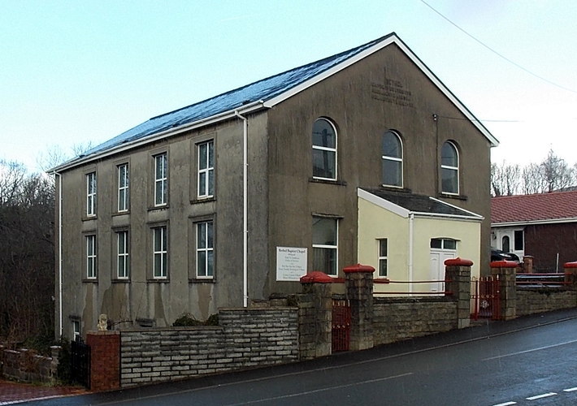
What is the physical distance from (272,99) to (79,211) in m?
13.8

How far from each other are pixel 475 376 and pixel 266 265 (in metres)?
8.26

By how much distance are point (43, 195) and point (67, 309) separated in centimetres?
2615

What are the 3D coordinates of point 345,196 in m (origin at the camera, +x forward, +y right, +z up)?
(22.75, 1.70, 0.21)

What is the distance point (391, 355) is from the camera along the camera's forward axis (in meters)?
17.0

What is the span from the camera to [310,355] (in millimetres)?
17453

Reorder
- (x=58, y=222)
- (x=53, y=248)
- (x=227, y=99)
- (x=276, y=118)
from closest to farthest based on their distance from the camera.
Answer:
(x=276, y=118)
(x=227, y=99)
(x=58, y=222)
(x=53, y=248)

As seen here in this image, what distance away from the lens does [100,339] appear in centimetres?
1537

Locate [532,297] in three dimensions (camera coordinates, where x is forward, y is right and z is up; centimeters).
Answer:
(2228, 711, -276)

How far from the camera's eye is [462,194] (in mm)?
25969

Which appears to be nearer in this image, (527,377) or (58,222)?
(527,377)

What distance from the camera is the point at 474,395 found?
11.9 metres

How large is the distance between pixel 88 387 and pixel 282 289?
6.83 m

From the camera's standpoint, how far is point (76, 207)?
31.7m

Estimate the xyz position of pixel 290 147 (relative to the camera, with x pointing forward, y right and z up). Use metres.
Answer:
(21.45, 0.06, 1.56)

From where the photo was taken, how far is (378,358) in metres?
16.7

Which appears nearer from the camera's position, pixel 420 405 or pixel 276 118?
pixel 420 405

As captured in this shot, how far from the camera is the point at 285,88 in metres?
21.4

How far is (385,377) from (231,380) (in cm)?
322

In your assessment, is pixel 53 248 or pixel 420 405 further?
pixel 53 248

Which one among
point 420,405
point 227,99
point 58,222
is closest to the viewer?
point 420,405

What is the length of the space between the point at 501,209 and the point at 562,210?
4364 millimetres

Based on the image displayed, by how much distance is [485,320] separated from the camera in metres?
21.2
